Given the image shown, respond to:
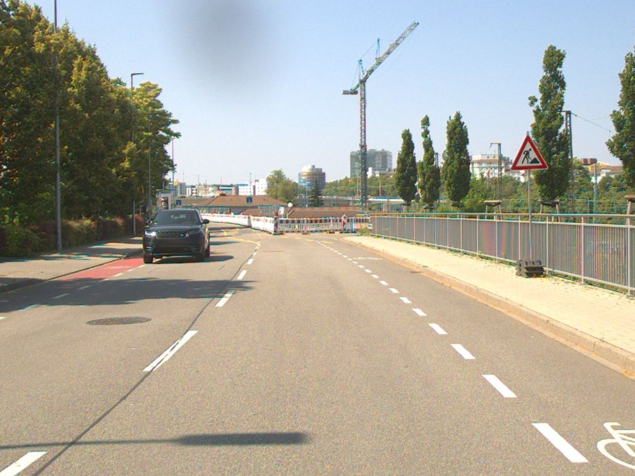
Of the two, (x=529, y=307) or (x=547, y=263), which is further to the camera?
(x=547, y=263)

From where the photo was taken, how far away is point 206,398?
7.43m

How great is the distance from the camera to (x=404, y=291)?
17.6 metres

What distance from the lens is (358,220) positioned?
6529 centimetres

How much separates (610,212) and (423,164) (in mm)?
30959

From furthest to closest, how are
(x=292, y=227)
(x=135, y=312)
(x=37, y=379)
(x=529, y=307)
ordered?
1. (x=292, y=227)
2. (x=135, y=312)
3. (x=529, y=307)
4. (x=37, y=379)

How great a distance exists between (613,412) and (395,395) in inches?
70.6

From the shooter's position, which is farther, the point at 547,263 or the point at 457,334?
the point at 547,263

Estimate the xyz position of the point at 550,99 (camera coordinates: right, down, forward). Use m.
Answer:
(6.74, -3.84, 25.22)

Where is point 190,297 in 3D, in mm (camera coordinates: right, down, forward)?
(-2293, 1027, 16345)

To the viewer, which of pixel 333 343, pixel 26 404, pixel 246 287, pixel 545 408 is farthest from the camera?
pixel 246 287

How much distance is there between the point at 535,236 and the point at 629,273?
234 inches

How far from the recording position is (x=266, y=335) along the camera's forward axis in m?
11.1

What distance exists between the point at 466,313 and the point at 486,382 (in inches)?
225

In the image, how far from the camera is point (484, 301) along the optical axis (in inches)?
611

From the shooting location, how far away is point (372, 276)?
21.4 metres

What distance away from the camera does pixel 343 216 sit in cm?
6350

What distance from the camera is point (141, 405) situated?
23.6 feet

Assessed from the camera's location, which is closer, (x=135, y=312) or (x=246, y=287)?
(x=135, y=312)

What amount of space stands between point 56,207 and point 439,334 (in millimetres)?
33689

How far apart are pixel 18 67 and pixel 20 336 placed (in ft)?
80.0

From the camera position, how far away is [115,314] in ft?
45.6

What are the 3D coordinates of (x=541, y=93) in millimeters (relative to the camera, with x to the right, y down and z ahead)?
(6491, -4007, 25266)
